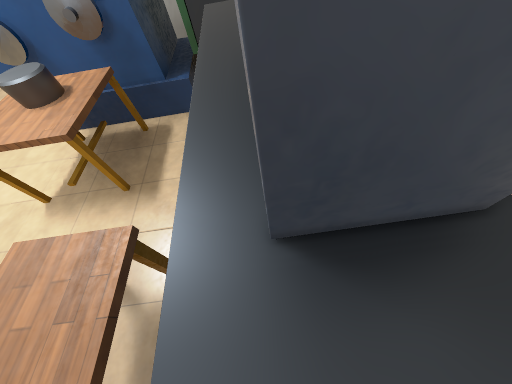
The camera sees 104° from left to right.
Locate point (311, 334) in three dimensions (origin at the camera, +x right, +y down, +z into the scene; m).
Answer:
(0.061, 0.158, 0.222)

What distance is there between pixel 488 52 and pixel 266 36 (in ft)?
0.378

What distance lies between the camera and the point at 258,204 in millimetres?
322

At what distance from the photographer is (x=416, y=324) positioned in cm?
21.7

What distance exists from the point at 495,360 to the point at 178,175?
2314mm

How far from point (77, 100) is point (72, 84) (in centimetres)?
38.8

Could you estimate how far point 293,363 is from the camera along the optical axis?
0.210 m

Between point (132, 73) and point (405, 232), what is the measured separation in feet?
10.260

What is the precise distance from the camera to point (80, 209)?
209.2 centimetres

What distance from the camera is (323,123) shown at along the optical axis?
0.421ft

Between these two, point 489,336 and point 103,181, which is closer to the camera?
point 489,336

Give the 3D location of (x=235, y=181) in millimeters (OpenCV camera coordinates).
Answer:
(-36, -19, 353)

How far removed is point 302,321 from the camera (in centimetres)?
22.9

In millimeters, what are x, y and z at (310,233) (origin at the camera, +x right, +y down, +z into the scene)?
(77, 59, 283)

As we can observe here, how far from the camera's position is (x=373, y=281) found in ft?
0.800

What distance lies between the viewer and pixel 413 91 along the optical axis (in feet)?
0.381

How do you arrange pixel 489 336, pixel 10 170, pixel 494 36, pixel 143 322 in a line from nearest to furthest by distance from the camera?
1. pixel 494 36
2. pixel 489 336
3. pixel 143 322
4. pixel 10 170

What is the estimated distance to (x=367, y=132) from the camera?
0.138 meters

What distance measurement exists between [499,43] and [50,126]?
234.8cm

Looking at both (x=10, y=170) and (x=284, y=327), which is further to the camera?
(x=10, y=170)

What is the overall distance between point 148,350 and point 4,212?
7.683 feet

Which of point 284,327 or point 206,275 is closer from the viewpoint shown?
point 284,327

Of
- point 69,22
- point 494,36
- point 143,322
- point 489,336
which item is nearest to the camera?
point 494,36
